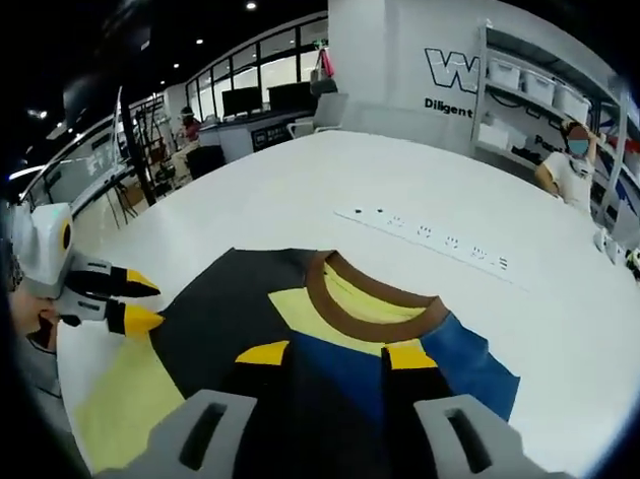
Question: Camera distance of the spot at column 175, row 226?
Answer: 33.5 cm.

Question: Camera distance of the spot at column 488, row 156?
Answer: 145.5 cm.

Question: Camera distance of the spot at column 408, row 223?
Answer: 29.1 cm.

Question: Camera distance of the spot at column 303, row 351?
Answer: 15.5 cm.

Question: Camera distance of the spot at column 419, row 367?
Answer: 7.3 cm.

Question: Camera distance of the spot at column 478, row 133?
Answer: 120.5 cm.

